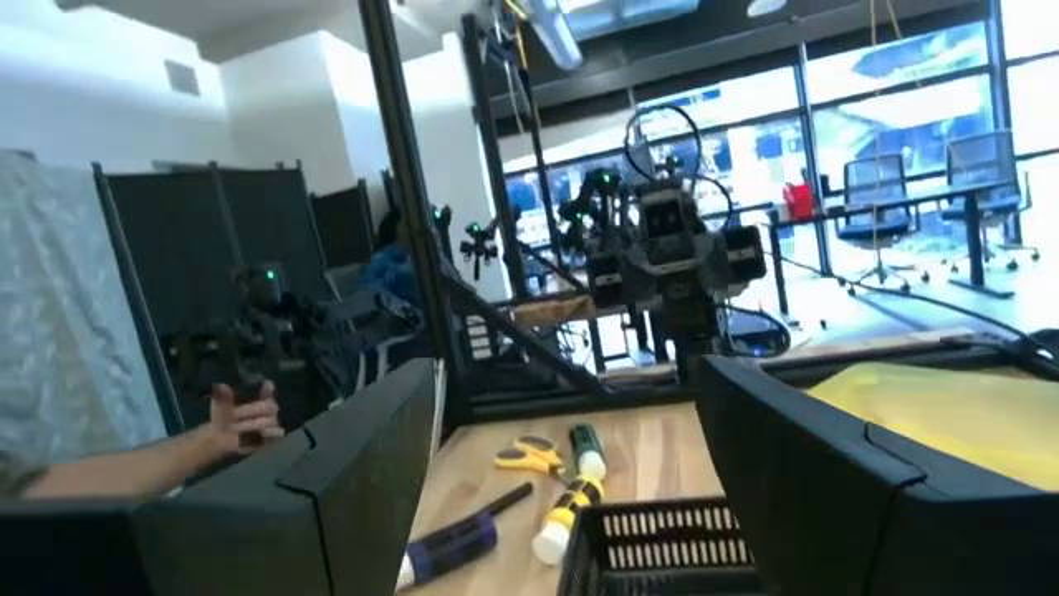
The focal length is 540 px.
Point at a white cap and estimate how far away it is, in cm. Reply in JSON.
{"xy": [553, 538], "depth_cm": 43.7}
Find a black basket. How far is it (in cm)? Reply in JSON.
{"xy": [659, 547], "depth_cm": 40.5}
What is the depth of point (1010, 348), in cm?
64.3
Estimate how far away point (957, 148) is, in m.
4.312
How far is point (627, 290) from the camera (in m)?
0.594
